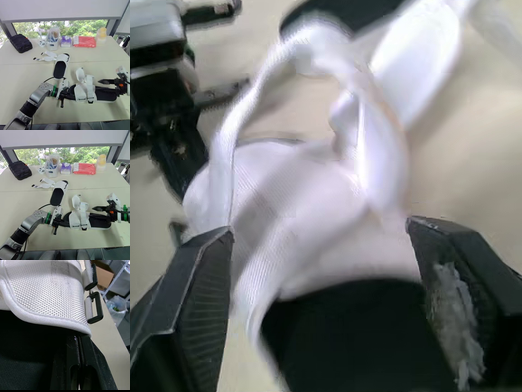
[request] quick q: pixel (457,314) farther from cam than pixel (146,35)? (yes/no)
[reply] No
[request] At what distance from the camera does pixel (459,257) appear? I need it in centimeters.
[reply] Approx. 7.3 centimetres
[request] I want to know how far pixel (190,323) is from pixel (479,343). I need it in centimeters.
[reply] Approx. 5.5 centimetres
